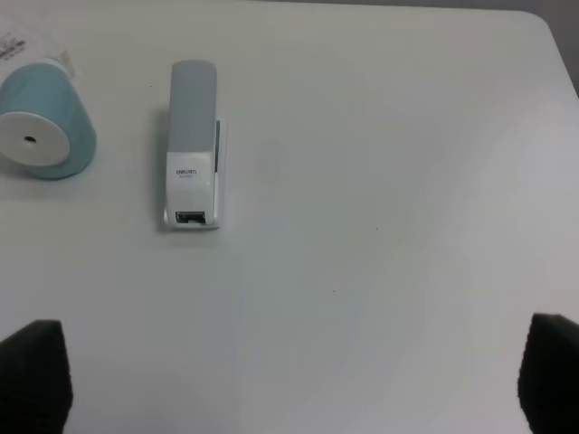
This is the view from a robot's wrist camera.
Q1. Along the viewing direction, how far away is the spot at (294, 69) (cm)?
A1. Around 58.3 cm

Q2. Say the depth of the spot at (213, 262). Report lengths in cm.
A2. Around 43.8 cm

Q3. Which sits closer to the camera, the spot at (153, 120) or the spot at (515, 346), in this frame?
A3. The spot at (515, 346)

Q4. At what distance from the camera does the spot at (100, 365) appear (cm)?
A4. Around 38.5 cm

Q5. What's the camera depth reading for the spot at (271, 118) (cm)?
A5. Around 53.7 cm

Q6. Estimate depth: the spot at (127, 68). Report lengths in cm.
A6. Around 57.7 cm

